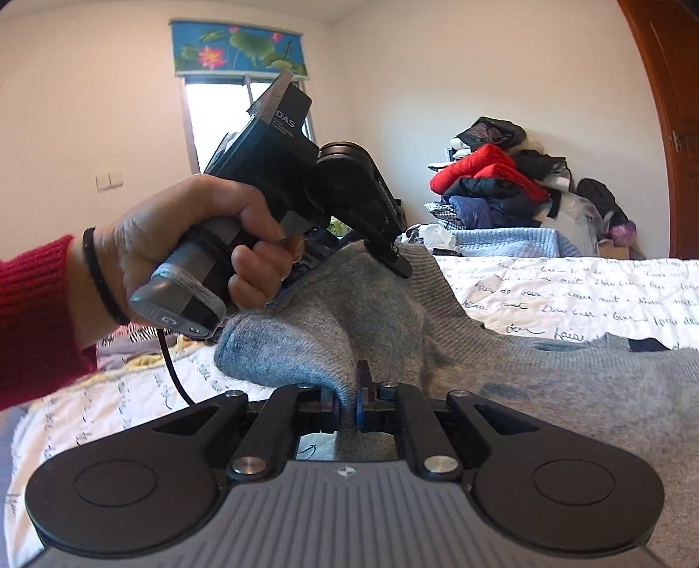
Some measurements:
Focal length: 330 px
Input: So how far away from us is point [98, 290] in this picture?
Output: 136 millimetres
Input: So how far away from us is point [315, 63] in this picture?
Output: 2506 millimetres
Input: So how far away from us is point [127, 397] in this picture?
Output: 378 millimetres
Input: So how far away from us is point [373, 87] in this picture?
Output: 2573 millimetres
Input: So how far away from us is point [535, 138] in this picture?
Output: 1864 millimetres
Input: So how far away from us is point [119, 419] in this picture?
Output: 321 millimetres
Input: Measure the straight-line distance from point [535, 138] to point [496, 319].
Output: 2179 millimetres
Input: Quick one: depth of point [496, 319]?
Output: 398 millimetres
